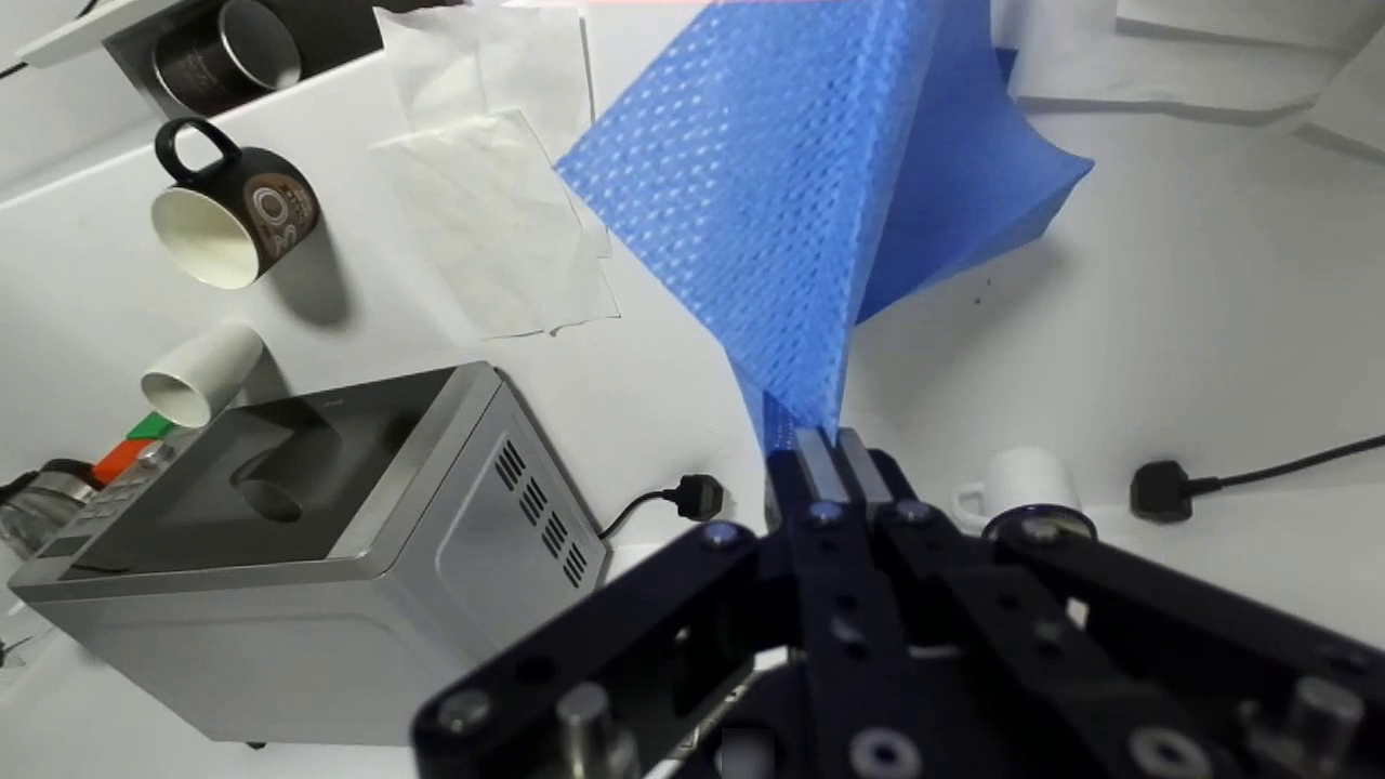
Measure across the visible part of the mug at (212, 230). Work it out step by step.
Physical size ≈ 11.8 cm
Endpoints: (191, 275), (252, 148)
Size in pixels = √((252 - 191)² + (275 - 148)²) = 141 px
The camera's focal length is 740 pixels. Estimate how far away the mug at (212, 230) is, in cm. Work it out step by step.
Distance from the camera = focal length × physical size / size in pixels = 740 × 11.8 / 141 = 61.9 cm
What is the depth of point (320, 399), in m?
0.78
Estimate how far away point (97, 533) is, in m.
0.69
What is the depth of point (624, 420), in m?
0.74
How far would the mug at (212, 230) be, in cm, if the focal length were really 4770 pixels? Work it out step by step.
Distance from the camera = focal length × physical size / size in pixels = 4770 × 11.8 / 141 = 399.2 cm
